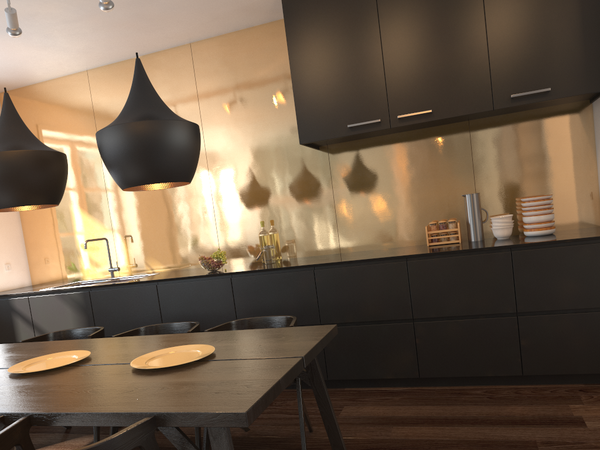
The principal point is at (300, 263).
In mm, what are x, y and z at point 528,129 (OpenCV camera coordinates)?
(1617, -948, 3661)

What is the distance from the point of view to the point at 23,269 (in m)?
5.14

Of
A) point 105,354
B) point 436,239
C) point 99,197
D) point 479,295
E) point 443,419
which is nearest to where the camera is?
point 105,354

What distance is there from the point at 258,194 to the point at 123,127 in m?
2.45

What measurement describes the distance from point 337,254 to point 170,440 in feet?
8.60

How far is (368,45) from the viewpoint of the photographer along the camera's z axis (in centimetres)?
347

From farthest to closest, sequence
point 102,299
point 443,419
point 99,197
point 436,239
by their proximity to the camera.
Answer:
1. point 99,197
2. point 102,299
3. point 436,239
4. point 443,419

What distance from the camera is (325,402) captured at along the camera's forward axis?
8.25ft

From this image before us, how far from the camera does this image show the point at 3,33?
3718 millimetres

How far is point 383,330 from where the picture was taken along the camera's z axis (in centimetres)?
344

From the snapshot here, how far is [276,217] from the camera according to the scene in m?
4.32

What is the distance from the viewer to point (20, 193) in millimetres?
2203

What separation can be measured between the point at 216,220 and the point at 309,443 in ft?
7.54

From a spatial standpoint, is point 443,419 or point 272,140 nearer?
point 443,419

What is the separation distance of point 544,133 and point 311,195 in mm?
1756

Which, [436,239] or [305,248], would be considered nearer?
[436,239]

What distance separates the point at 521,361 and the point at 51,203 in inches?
110

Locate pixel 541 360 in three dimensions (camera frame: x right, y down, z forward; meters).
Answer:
(1.47, 0.59, 3.16)

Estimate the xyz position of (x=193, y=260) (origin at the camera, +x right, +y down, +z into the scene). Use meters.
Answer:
(-0.95, -0.03, 4.61)

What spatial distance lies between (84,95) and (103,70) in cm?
30

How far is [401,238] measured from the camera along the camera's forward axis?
13.2ft

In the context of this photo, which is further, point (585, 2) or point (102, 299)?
point (102, 299)

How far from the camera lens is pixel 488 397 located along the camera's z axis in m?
3.11
